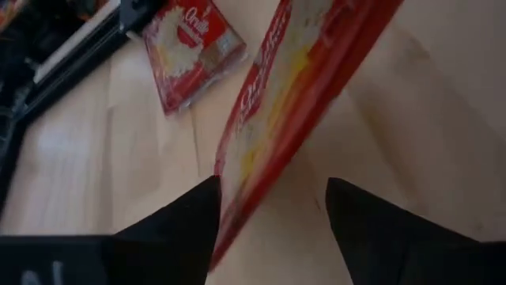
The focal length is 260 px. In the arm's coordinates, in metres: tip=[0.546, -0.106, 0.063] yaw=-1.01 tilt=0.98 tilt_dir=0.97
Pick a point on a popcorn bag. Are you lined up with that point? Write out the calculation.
Popcorn bag: pixel (195, 46)
Going straight down, the gripper lands at: (327, 220)
Error right in the image ≈ -0.098 m
Error up in the image ≈ 0.179 m
Image right, in the arm's axes = (cos(yaw), sin(yaw)) = (cos(-1.01), sin(-1.01)) = (0.532, -0.847)
Image up, in the arm's axes = (-sin(yaw), cos(yaw)) = (0.847, 0.532)
Move = error right · image right + error up · image up = -0.098 · (0.532, -0.847) + 0.179 · (0.847, 0.532) = (0.099, 0.178) m
New position = tip + move = (0.546, -0.106) + (0.099, 0.178) = (0.645, 0.072) m
Distance to move = √(0.099² + 0.178²) = 0.204 m
Lined up (within 0.02 m)? 0.204 ≥ 0.02, so no
